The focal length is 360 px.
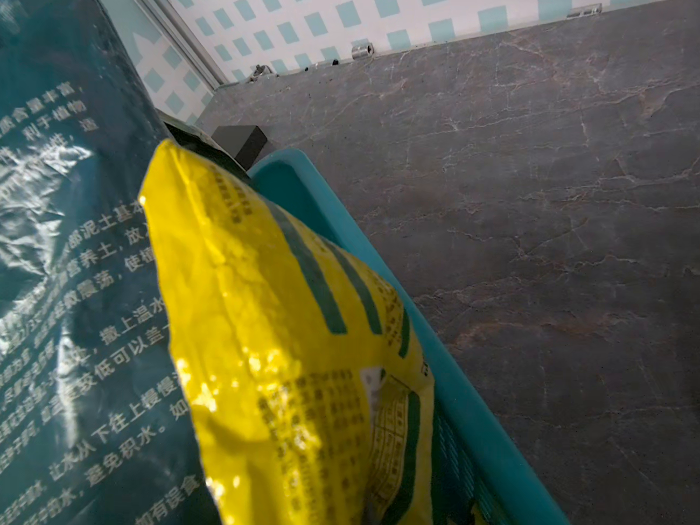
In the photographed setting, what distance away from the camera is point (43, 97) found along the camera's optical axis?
11.6cm

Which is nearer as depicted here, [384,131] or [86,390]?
[86,390]

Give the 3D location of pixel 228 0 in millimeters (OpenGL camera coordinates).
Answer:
(-195, 388, -551)

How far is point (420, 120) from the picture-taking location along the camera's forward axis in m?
0.375

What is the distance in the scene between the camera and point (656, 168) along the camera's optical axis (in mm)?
251

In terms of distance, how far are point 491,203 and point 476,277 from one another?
6.1cm

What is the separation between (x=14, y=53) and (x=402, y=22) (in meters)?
0.450

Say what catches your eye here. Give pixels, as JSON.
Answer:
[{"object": "yellow bag", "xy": [276, 361]}]

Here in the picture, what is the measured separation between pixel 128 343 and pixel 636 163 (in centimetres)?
31.3

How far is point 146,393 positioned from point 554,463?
202 millimetres

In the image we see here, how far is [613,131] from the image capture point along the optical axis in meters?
0.277

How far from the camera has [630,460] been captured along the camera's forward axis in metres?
0.189

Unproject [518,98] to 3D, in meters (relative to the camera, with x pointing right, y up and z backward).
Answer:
(0.148, 0.136, -0.331)

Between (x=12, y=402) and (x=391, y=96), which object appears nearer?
(x=12, y=402)

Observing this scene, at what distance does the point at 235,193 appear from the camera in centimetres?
7.8

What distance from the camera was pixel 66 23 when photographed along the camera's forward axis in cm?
12.5

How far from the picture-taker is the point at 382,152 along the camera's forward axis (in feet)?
1.244

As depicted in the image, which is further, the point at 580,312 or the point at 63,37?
the point at 580,312
